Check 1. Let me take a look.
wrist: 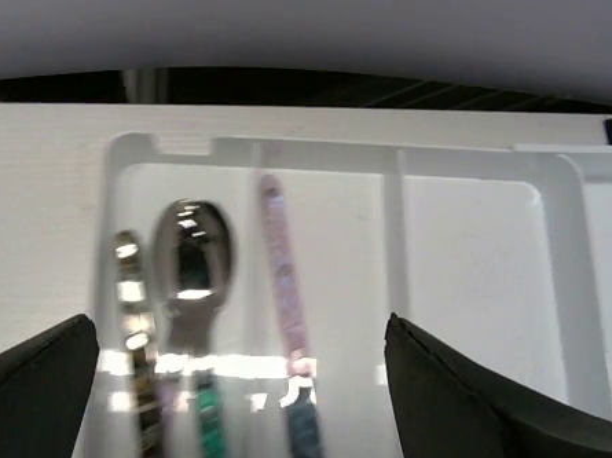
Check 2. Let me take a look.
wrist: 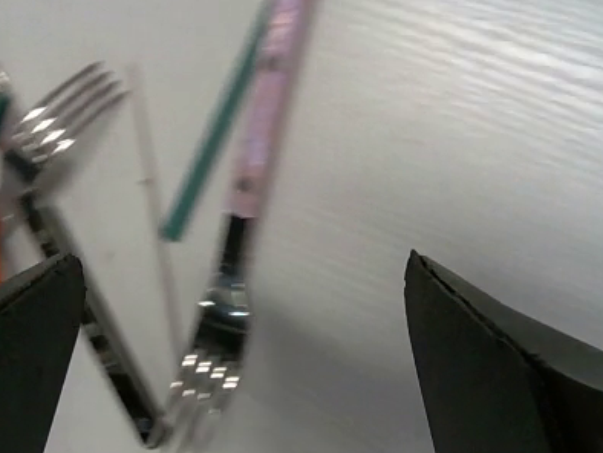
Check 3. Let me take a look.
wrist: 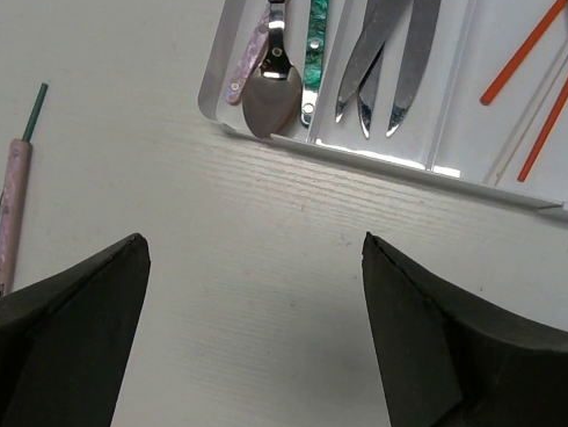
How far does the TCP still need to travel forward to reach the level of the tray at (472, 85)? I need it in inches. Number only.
6.7

